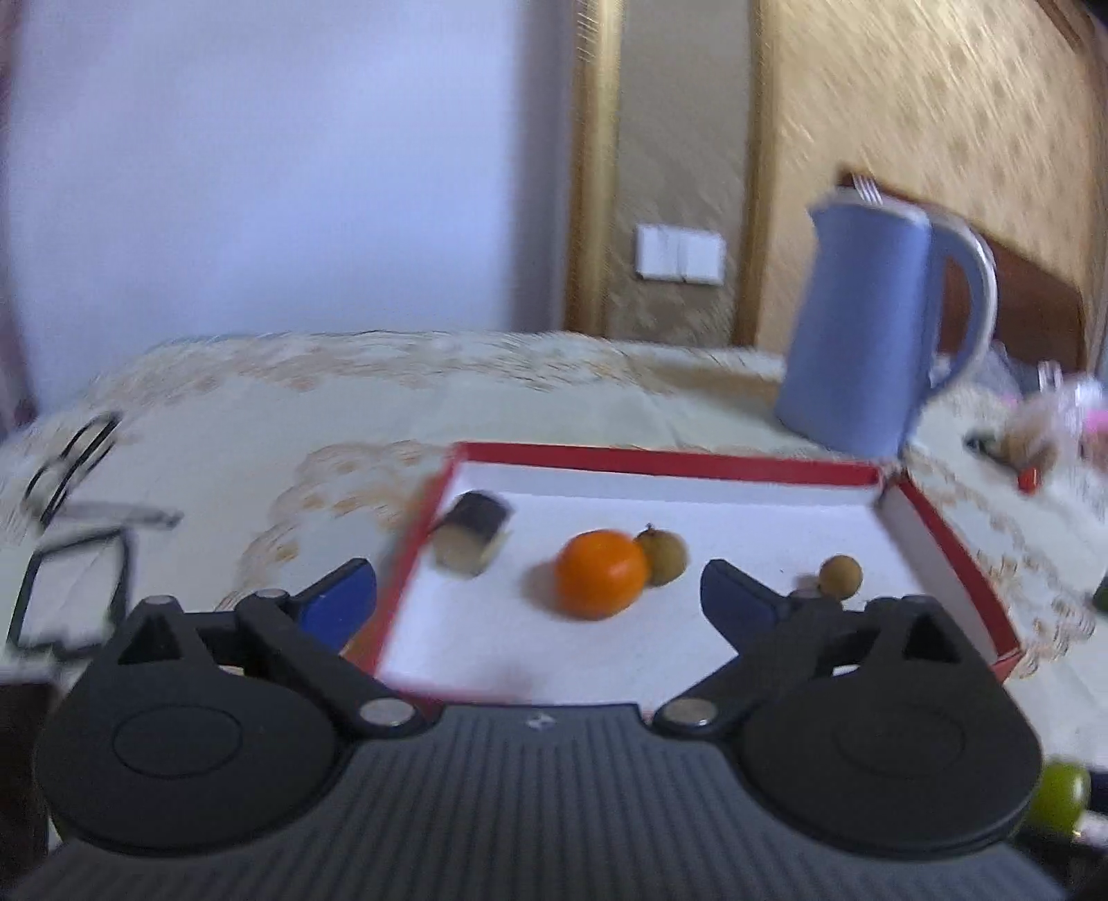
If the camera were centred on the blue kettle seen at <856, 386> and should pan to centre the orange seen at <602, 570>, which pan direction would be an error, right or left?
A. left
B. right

B

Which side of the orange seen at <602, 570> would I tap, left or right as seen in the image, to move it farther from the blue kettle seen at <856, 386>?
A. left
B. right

B

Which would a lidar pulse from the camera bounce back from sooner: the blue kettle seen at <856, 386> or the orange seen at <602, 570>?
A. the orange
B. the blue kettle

A

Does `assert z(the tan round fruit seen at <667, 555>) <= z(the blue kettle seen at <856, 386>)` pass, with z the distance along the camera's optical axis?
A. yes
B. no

A

